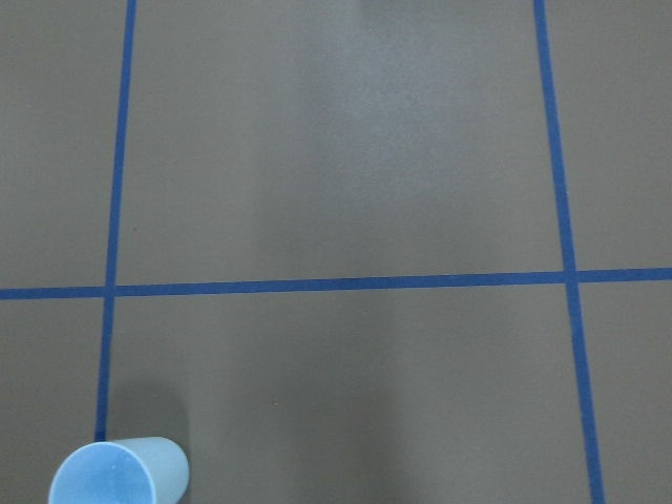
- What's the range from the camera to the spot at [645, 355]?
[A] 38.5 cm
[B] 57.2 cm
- [A]
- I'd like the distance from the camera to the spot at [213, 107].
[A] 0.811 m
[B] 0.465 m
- [B]
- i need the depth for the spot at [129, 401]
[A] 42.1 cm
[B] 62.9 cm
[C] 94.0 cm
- [A]
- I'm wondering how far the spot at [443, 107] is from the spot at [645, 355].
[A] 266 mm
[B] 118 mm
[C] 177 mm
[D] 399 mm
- [A]
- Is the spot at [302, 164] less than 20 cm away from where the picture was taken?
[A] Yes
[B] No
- [B]
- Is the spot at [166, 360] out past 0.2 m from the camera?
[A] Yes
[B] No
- [A]
